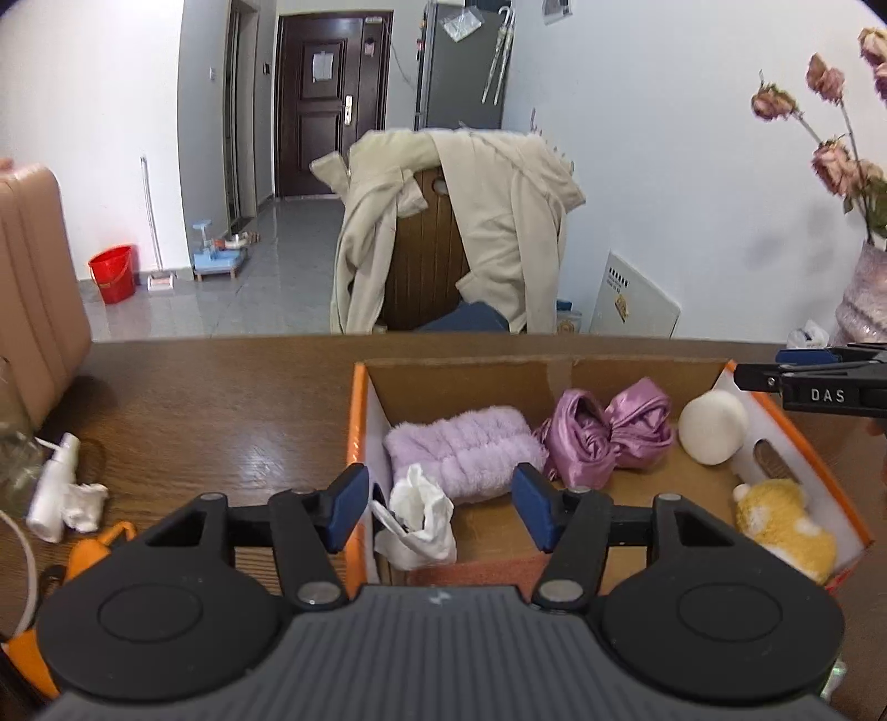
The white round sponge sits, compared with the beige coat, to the right in the photo.
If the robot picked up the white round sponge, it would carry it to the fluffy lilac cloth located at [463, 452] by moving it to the left in the frame.
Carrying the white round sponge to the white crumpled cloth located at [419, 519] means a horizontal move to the left in the frame.
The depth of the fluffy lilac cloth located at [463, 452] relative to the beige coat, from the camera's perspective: closer.
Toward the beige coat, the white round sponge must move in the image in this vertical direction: up.
